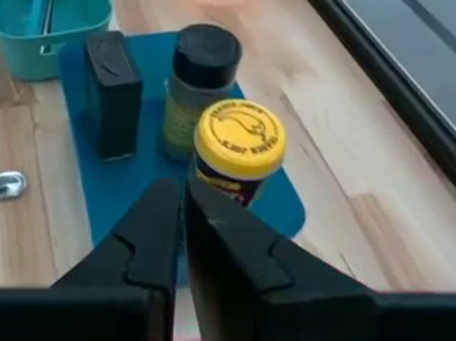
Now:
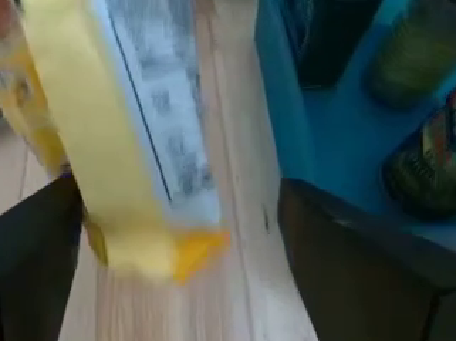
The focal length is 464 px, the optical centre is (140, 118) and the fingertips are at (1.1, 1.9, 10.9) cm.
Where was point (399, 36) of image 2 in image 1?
[168, 108]
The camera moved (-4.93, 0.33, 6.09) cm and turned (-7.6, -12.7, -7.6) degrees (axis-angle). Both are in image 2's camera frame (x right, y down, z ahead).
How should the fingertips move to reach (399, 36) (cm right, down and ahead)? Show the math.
Match in image 1: (168, 108)
Lens distortion: small
Corrected for the turn = (168, 108) rotated by (7.6, 12.7, 7.6) degrees = (281, 55)
Disparity in x = 281 - 399 = -118 px
Pixels from centre = 281 - 140 = 141 px
Depth = (focal length * move right - pixels from centre * move ahead) / disparity = (464 * (-4.93) - 141 * 6.09) / (-118) = (-2287.52 - 858.69) / (-118) = -3146.21 / (-118) = 26.7 cm
Right of the camera ~ 15.1 cm
Down from the camera ~ -4.8 cm
Offset = (right, down, depth) - fingertips = (15.1, -4.8, 26.7) - (1.1, 1.9, 10.9) = (14.0, -6.7, 15.8) cm
Is that point where the fingertips would close? no
